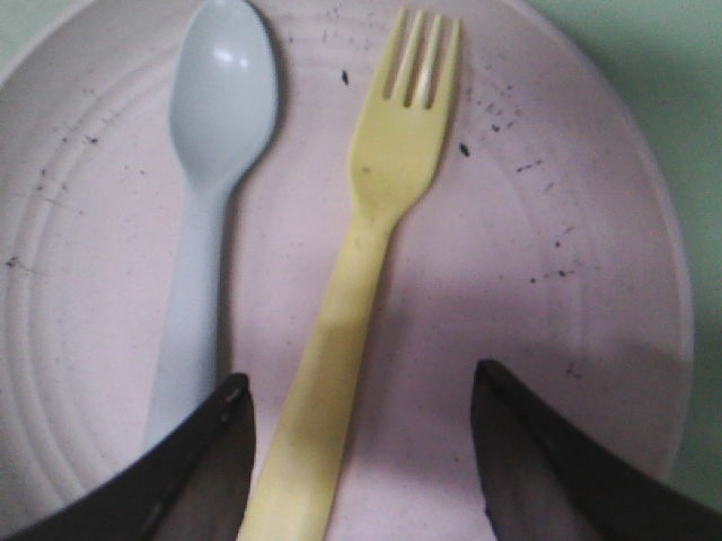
<question>What would it take, sideways and vertically, for the arm to point at the yellow fork?</question>
<answer>Right: 0.4 inches, up: 2.1 inches</answer>
